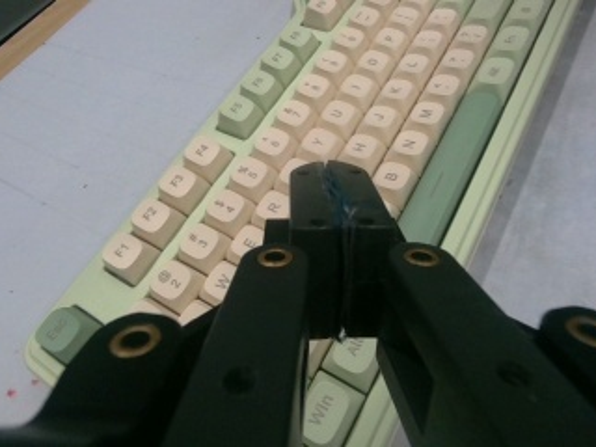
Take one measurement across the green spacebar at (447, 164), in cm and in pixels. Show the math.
Physical size ≈ 1.7 cm
Endpoints: (433, 157), (469, 175)
Apparent size = √((469 − 433)² + (175 − 157)²) = 40 px
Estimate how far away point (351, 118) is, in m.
0.19
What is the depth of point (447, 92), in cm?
18.4
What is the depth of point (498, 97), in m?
0.18
